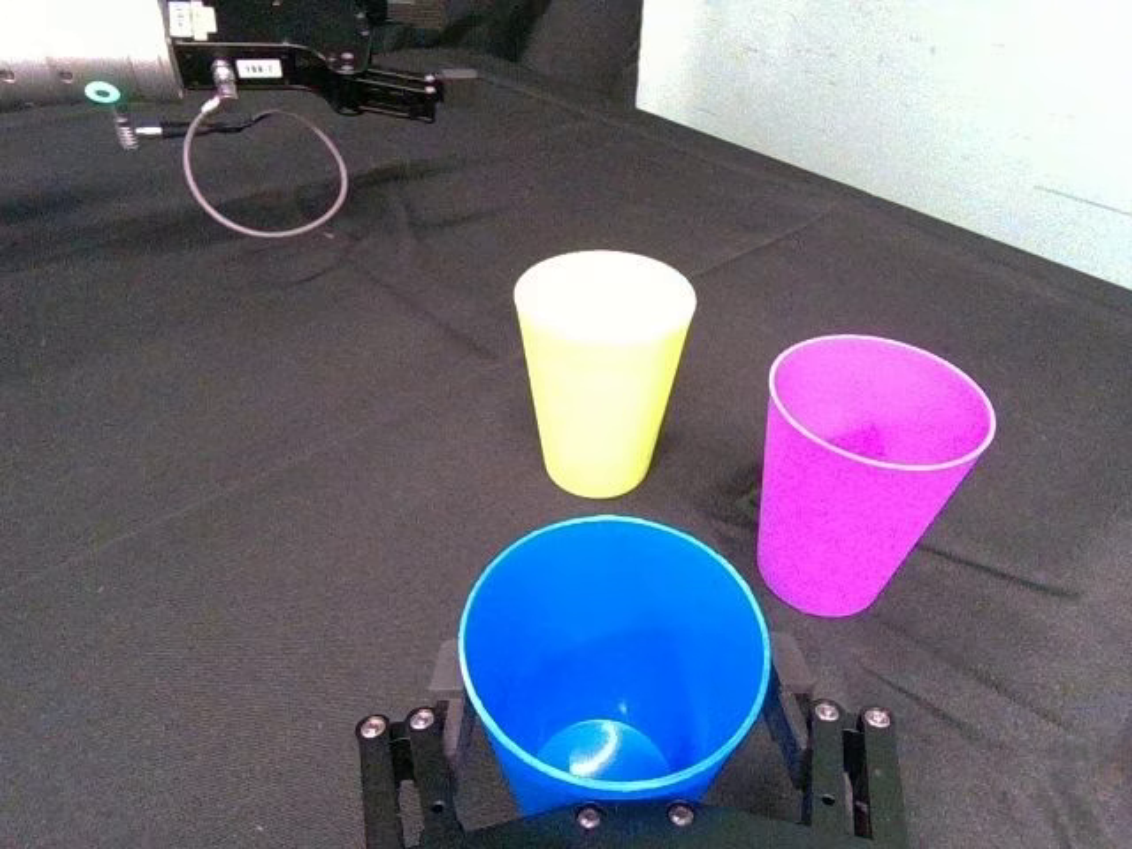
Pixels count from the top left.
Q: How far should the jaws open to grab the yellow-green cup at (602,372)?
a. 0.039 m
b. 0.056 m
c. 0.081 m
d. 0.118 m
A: b.
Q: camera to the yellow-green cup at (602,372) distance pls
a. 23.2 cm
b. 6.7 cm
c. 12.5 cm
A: a.
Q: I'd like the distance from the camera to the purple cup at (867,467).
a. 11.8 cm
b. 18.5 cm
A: b.
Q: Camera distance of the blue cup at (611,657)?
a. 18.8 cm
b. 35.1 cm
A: a.
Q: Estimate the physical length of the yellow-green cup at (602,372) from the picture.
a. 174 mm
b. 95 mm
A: b.
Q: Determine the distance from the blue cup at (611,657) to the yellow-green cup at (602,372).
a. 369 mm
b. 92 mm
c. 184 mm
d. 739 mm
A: b.
